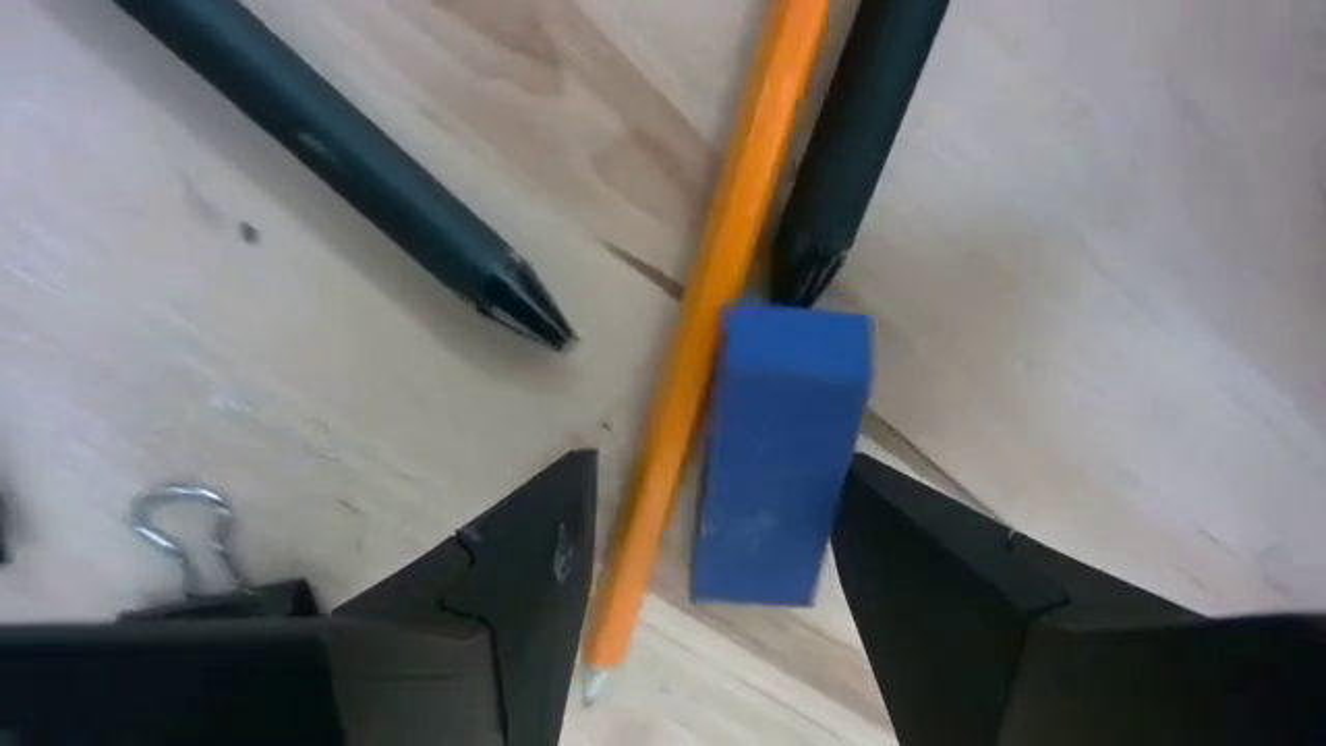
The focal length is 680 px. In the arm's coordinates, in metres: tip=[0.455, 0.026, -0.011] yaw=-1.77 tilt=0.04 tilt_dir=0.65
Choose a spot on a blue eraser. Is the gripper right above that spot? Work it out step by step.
Blue eraser: pixel (771, 456)
Going straight down, the gripper lands at: (726, 487)
Error right in the picture ≈ 0.006 m
Error up in the picture ≈ 0.012 m
Picture right, in the arm's axes = (cos(yaw), sin(yaw)) = (cos(-1.77), sin(-1.77)) = (-0.198, -0.980)
Picture up, in the arm's axes = (-sin(yaw), cos(yaw)) = (0.980, -0.198)
Move = error right × picture right + error up × picture up = 0.006 × (-0.198, -0.980) + 0.012 × (0.980, -0.198) = (0.011, -0.008) m
Target = tip + move = (0.455, 0.026) + (0.011, -0.008) = (0.466, 0.018) m
Length of the move = √(0.011² + (-0.008)²) = 0.014 m
Lined up (within 0.02 m)? 0.014 < 0.02, so yes
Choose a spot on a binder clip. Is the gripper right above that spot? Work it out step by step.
Binder clip: pixel (197, 560)
Going straight down, the gripper lands at: (726, 487)
Error right in the picture ≈ -0.087 m
Error up in the picture ≈ -0.013 m
Picture right, in the arm's axes = (cos(yaw), sin(yaw)) = (cos(-1.77), sin(-1.77)) = (-0.198, -0.980)
Picture up, in the arm's axes = (-sin(yaw), cos(yaw)) = (0.980, -0.198)
Move = error right × picture right + error up × picture up = -0.087 × (-0.198, -0.980) + (-0.013) × (0.980, -0.198) = (0.004, 0.088) m
Target = tip + move = (0.455, 0.026) + (0.004, 0.088) = (0.459, 0.114) m
Length of the move = √(0.004² + 0.088²) = 0.088 m
Lined up (within 0.02 m)? 0.088 ≥ 0.02, so no
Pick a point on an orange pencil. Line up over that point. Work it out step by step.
Orange pencil: pixel (715, 291)
Going straight down, the gripper lands at: (726, 487)
Error right in the picture ≈ -0.003 m
Error up in the picture ≈ 0.034 m
Picture right, in the arm's axes = (cos(yaw), sin(yaw)) = (cos(-1.77), sin(-1.77)) = (-0.198, -0.980)
Picture up, in the arm's axes = (-sin(yaw), cos(yaw)) = (0.980, -0.198)
Move = error right × picture right + error up × picture up = -0.003 × (-0.198, -0.980) + 0.034 × (0.980, -0.198) = (0.034, -0.004) m
Target = tip + move = (0.455, 0.026) + (0.034, -0.004) = (0.489, 0.022) m
Length of the move = √(0.034² + (-0.004)²) = 0.034 m
Already lined up (within 0.02 m)? 0.034 ≥ 0.02, so no
